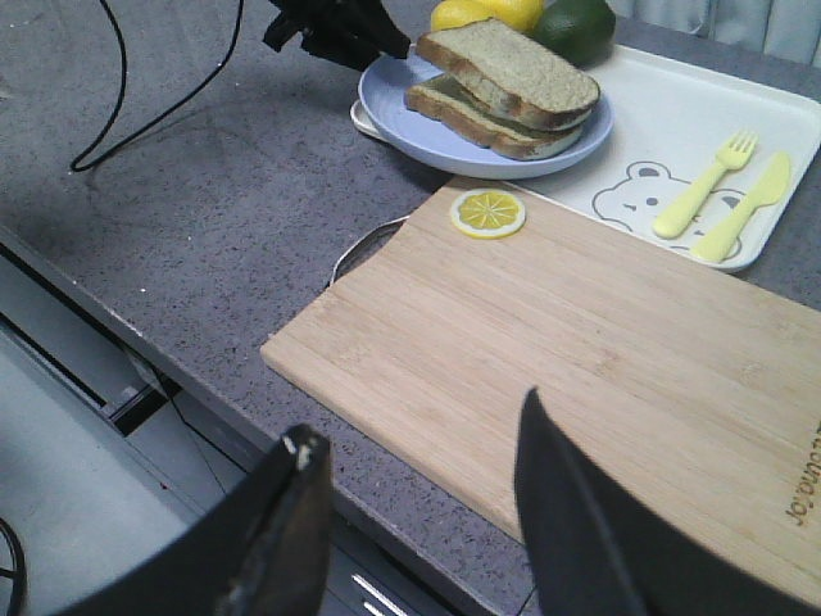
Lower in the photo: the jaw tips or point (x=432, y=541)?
Point (x=432, y=541).
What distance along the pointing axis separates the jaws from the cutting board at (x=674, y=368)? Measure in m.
0.250 meters.
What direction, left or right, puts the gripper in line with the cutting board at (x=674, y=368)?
Right.
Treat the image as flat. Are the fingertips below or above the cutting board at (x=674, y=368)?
Below.
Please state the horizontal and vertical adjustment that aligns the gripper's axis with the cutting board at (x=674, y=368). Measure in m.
Right: 0.158 meters, down: 0.108 meters.
